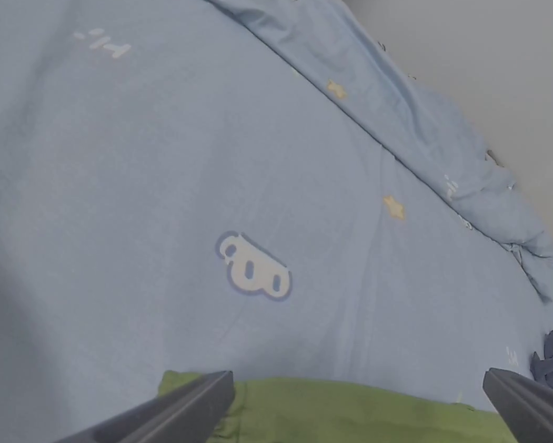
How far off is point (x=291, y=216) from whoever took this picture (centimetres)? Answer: 20.8 cm.
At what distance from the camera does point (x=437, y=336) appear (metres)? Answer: 0.219 m.
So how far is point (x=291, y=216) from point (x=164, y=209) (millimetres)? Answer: 89 mm.
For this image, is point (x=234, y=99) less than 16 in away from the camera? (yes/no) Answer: Yes.
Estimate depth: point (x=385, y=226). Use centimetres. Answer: 26.5 cm.
